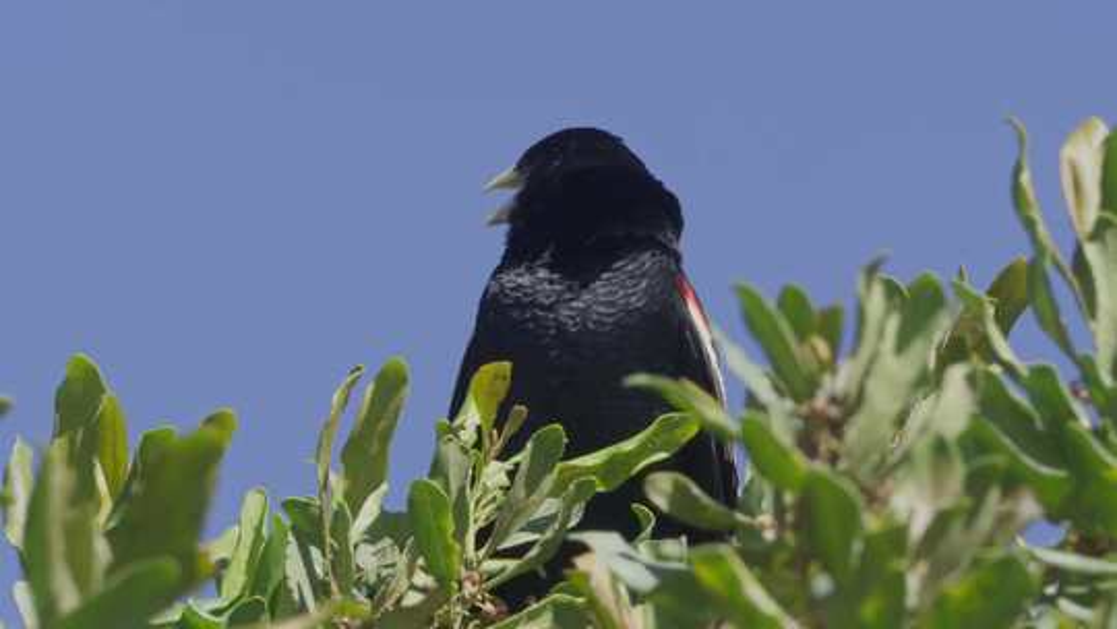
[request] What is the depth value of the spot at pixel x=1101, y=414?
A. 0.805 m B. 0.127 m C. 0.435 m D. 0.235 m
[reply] A
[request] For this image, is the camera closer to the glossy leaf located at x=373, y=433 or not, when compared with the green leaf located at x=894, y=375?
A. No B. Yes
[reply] A
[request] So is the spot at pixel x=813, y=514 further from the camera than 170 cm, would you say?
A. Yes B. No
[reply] B
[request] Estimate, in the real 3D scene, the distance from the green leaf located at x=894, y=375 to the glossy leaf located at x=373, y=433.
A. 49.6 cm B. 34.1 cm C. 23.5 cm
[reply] C
